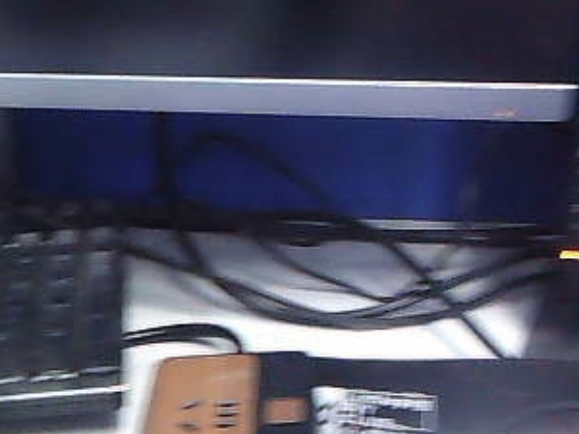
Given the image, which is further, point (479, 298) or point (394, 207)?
point (394, 207)

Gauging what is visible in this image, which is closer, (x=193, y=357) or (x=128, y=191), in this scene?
(x=193, y=357)

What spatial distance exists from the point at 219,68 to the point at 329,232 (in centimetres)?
18.5

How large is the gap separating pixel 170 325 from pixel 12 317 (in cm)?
9.5

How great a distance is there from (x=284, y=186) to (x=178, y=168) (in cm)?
6.9

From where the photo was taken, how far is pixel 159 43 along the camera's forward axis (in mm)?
382

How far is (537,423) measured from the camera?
400mm

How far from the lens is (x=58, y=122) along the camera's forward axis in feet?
1.75

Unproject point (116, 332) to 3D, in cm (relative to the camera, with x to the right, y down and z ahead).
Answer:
(-7.8, 5.2, 39.5)

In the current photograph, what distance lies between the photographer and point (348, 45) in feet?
1.25

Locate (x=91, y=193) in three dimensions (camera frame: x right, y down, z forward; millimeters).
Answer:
(-127, -14, 554)

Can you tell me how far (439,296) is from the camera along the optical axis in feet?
1.58

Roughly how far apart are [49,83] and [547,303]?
286mm

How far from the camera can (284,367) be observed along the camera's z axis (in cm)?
38.0

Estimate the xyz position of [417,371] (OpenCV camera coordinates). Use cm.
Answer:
(5.9, 7.1, 42.9)

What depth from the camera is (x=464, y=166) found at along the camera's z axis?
56.2cm

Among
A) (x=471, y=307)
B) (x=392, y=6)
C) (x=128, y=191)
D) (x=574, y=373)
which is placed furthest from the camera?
(x=128, y=191)

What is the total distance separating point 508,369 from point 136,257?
216 mm

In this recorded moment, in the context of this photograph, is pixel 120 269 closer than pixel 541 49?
No

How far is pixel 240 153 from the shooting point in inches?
21.84

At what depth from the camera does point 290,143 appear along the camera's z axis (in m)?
0.55

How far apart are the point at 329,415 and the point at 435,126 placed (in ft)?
0.71

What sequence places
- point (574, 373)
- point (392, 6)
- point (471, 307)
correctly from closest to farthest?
point (392, 6) < point (574, 373) < point (471, 307)
